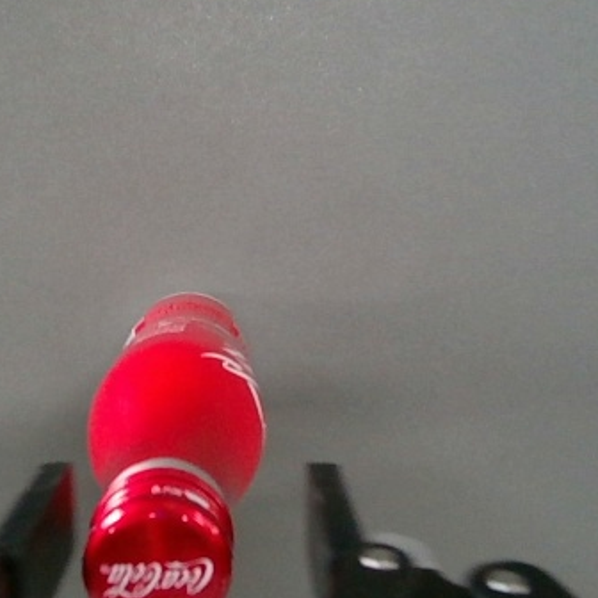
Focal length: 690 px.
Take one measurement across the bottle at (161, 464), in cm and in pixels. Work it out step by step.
Physical size ≈ 4.1 cm
Edge pixels: (92, 462), (255, 469)
Size in pixels = √((255 − 92)² + (469 − 462)²) = 163 px
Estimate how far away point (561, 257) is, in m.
0.311
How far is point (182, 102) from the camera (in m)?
0.299
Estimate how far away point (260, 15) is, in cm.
29.7
